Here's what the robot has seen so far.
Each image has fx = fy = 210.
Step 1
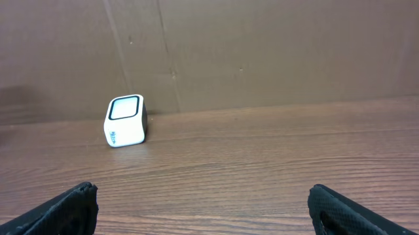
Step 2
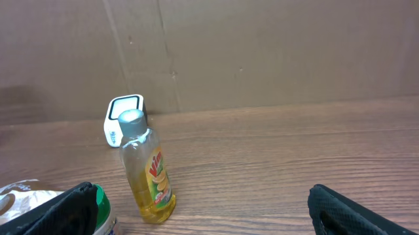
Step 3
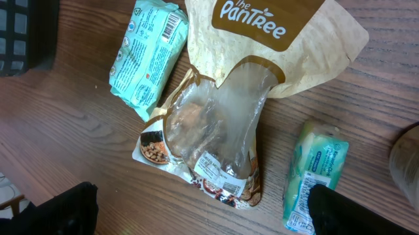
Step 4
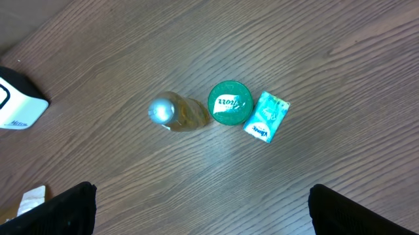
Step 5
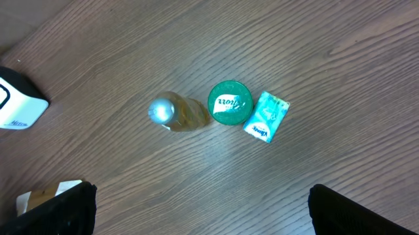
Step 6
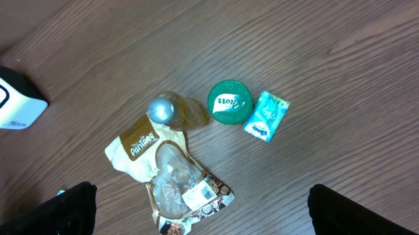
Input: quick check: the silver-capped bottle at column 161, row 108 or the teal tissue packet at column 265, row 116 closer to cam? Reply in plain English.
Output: The closer one is the silver-capped bottle.
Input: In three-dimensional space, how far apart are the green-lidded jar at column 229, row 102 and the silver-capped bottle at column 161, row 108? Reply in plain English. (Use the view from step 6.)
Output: Straight line: 10.3 cm.
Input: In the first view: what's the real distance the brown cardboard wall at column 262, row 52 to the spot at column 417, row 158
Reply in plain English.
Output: roughly 37.6 cm
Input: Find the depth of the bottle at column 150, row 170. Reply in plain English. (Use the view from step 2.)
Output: Somewhere near 26.8 cm.
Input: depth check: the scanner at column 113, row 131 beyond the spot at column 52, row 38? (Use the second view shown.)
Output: No.
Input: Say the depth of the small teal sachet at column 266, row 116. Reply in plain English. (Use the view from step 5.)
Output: 34.6 cm, roughly.
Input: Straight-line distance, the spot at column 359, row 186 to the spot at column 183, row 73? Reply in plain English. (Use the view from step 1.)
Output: Looks like 47.2 cm.
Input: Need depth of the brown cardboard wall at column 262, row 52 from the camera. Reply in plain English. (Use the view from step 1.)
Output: Approximately 55.5 cm.
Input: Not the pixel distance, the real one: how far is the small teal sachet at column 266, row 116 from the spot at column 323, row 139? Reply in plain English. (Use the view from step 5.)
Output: ~10.6 cm
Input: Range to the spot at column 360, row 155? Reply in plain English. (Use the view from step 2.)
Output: Looks like 37.4 cm.
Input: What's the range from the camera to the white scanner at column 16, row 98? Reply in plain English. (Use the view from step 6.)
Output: 40.1 cm or so.
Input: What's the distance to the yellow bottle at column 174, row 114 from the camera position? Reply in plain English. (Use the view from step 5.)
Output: Estimated at 23.8 cm.
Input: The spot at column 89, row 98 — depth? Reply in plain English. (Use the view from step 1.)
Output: Looks like 67.6 cm.
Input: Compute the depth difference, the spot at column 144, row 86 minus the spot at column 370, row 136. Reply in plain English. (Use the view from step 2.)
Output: Approximately 21.0 cm.
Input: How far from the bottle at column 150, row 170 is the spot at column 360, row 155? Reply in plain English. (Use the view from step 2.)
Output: Roughly 36.1 cm in a straight line.
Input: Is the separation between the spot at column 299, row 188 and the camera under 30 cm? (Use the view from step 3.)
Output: Yes.
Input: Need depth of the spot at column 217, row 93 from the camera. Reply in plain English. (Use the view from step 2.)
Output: Close to 61.3 cm.
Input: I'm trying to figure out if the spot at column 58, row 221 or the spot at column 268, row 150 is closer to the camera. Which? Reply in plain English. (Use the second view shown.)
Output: The spot at column 58, row 221 is in front.
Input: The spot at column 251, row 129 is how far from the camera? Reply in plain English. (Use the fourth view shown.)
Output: Approximately 35.4 cm.
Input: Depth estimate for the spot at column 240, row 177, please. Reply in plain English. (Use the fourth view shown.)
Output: It's 38.1 cm away.
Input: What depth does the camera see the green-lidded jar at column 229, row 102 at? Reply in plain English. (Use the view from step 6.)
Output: It's 29.9 cm away.
